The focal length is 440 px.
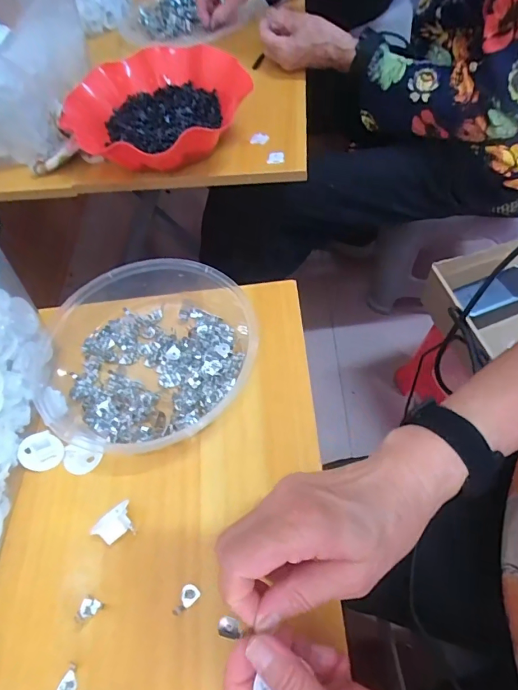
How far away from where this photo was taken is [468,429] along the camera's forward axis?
0.883 feet

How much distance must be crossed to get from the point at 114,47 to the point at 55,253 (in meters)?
0.529

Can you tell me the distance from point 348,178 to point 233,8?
1.237 feet

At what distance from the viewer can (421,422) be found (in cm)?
28.1

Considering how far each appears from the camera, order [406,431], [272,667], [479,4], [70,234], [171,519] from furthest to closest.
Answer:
1. [70,234]
2. [479,4]
3. [171,519]
4. [406,431]
5. [272,667]

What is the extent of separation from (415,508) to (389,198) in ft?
1.713

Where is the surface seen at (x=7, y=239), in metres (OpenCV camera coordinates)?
(-0.606, -0.253, 1.052)

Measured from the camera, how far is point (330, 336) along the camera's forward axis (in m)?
0.984

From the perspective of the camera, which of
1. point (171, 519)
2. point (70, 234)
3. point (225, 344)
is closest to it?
point (171, 519)

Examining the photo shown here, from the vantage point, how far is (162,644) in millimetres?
288

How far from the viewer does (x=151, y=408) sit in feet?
1.231

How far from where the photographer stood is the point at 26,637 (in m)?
0.298

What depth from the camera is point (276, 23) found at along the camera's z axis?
24.10 inches

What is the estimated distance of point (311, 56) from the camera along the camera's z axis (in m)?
0.604

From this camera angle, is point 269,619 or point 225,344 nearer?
point 269,619

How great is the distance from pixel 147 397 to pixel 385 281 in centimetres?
68.5

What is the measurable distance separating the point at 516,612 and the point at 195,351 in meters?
0.313

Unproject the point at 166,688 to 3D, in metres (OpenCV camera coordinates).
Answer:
(-0.058, 0.217, 0.276)

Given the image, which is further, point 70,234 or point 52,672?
point 70,234

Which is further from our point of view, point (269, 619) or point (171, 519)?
point (171, 519)

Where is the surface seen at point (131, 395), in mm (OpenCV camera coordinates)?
(-112, 44, 384)

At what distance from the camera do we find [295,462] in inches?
13.66

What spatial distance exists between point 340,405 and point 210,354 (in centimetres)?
55.8
